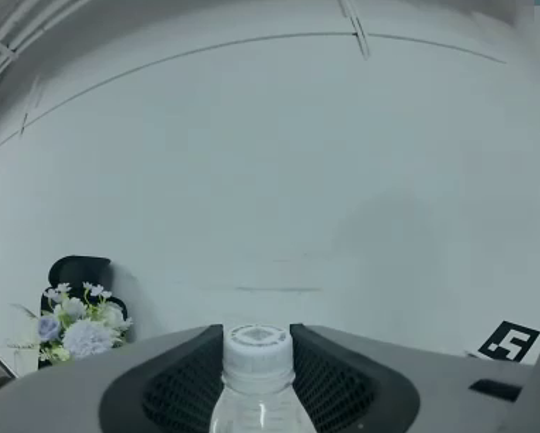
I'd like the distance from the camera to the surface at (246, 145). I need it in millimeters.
~779 millimeters
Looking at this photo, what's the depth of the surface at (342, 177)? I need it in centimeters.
~72.0 centimeters
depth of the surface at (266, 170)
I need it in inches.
~29.7 inches
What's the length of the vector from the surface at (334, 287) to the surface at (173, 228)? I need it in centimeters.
~61.8 centimeters
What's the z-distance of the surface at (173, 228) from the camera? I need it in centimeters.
~76.6 centimeters
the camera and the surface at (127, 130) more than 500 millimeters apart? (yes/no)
Yes
